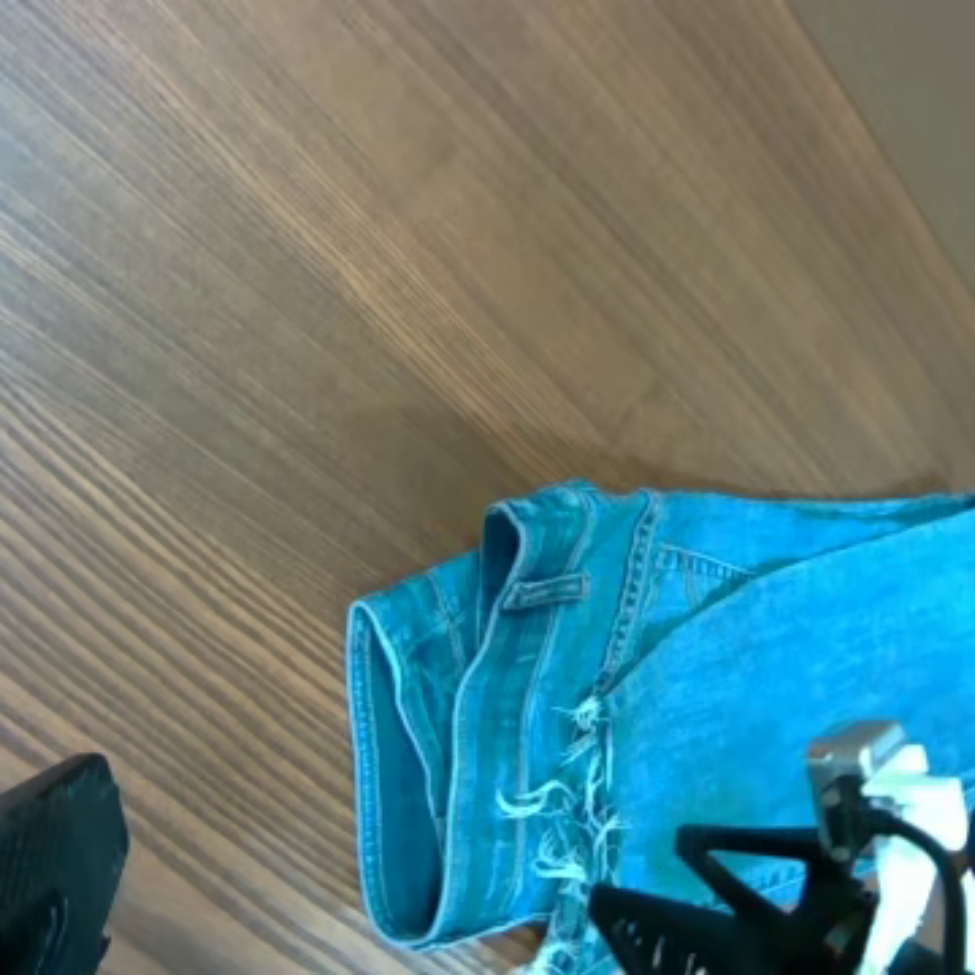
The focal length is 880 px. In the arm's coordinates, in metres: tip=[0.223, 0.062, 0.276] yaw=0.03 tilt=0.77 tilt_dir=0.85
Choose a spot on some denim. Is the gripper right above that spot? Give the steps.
Denim: pixel (602, 673)
Where the gripper would land: (135, 620)
Offset right in the picture ≈ 0.219 m
Offset up in the picture ≈ -0.034 m
Picture right, in the arm's axes = (cos(yaw), sin(yaw)) = (cos(0.03), sin(0.03)) = (1.000, 0.030)
Picture up, in the arm's axes = (-sin(yaw), cos(yaw)) = (-0.030, 1.000)
Move = offset right × picture right + offset up × picture up = 0.219 × (1.000, 0.030) + (-0.034) × (-0.030, 1.000) = (0.220, -0.027) m
Goal = tip + move = (0.223, 0.062) + (0.220, -0.027) = (0.443, 0.035) m
Length of the move = √(0.220² + (-0.027)²) = 0.222 m
Lined up (within 0.02 m)? 0.222 ≥ 0.02, so no
